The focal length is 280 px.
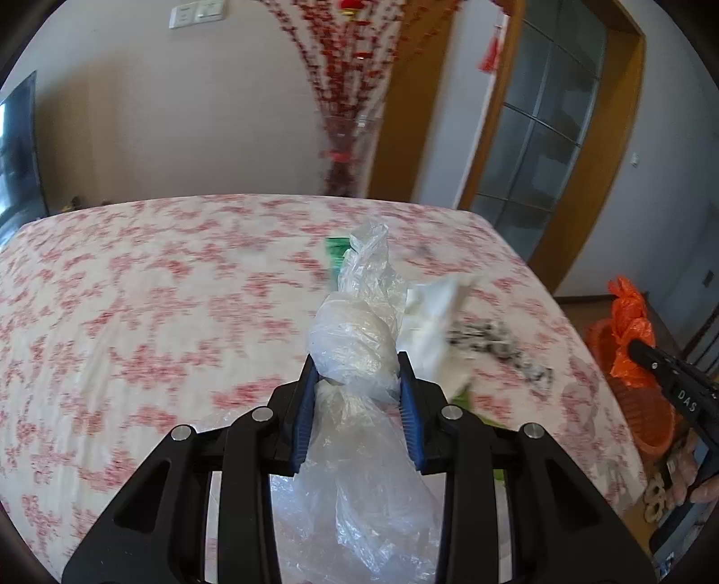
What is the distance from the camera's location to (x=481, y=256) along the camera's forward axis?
405 millimetres

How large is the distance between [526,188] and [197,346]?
1.701 m

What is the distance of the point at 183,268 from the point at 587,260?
211.6cm

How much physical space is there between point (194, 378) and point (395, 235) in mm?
321

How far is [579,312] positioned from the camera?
1.670 metres

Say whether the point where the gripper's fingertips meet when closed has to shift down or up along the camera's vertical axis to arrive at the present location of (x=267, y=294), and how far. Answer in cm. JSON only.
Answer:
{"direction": "up", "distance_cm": 3.2}

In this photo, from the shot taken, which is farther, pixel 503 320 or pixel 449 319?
pixel 503 320

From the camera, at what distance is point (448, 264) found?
368 mm

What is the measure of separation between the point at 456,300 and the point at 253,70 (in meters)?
0.826

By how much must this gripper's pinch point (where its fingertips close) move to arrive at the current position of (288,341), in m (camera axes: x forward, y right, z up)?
(0.101, -0.060, -0.008)

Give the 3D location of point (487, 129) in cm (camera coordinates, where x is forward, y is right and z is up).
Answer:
(77.1, 45.0, 56.8)

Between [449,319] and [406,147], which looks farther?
[406,147]

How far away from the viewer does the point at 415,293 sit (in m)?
0.201

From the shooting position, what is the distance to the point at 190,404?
0.167 metres

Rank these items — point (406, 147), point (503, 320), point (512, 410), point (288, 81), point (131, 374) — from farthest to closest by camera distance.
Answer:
1. point (406, 147)
2. point (288, 81)
3. point (503, 320)
4. point (512, 410)
5. point (131, 374)

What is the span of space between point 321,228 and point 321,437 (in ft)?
1.076

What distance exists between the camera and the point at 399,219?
445 millimetres

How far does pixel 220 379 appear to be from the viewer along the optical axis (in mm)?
190

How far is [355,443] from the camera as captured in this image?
84 millimetres

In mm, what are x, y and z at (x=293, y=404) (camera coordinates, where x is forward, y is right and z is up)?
(82, -21, -36)

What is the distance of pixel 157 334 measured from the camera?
8.02 inches

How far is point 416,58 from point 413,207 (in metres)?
0.544

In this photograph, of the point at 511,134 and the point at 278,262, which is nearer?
the point at 278,262

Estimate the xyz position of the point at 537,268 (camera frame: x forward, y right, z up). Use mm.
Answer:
(1631, 1239, 162)

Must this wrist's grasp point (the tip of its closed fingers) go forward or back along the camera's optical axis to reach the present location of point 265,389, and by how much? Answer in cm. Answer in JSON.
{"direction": "forward", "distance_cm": 6.3}

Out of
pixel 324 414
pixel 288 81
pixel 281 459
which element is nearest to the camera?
pixel 281 459

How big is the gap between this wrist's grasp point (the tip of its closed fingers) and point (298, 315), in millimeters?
138
